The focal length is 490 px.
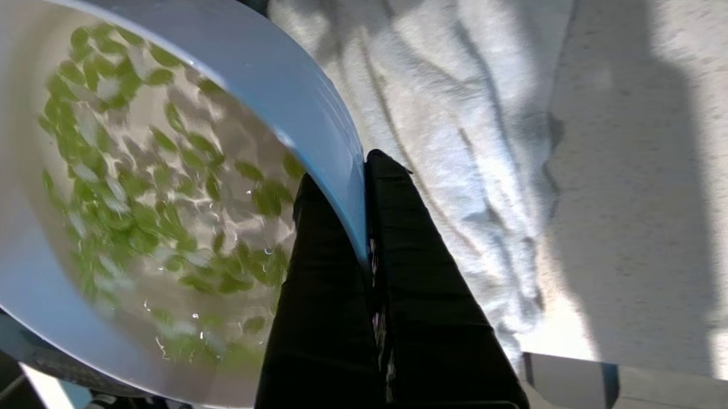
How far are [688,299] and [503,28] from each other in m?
0.220

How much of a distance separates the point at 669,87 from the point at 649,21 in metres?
0.039

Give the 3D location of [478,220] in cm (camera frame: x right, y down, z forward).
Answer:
(7.4, 1.0, 33.0)

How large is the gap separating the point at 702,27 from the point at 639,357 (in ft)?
0.780

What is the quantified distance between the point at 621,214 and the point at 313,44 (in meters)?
0.227

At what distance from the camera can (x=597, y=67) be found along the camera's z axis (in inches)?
11.41

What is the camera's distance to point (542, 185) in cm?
32.8

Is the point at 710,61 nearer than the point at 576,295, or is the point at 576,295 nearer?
the point at 710,61

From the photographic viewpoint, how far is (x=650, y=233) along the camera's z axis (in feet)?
1.072

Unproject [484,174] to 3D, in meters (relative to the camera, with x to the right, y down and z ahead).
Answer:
(0.075, -0.019, 0.316)

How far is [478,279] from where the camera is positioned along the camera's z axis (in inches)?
13.37

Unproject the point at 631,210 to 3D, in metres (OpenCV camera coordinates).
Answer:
(0.168, 0.003, 0.324)

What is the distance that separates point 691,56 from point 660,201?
89mm

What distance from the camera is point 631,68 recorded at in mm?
284

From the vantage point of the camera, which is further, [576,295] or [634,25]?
[576,295]

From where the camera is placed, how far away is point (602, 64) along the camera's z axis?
0.288 metres

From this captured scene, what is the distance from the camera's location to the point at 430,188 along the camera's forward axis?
1.062ft

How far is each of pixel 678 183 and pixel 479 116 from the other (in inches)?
4.95

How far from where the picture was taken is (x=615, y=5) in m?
0.272

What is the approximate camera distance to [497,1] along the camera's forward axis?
27.6 centimetres
